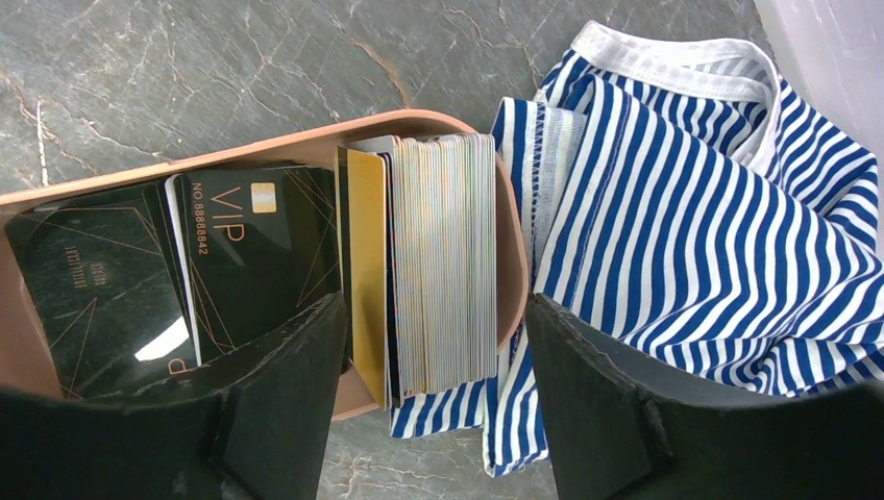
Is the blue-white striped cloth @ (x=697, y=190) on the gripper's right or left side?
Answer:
right
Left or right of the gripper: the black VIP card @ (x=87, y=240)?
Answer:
left
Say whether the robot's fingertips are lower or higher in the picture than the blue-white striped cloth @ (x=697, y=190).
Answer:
lower
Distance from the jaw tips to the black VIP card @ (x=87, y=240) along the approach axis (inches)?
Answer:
0.7in
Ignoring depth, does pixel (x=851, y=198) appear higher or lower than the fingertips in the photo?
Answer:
higher
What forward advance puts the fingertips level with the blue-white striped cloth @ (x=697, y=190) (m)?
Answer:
0.064m
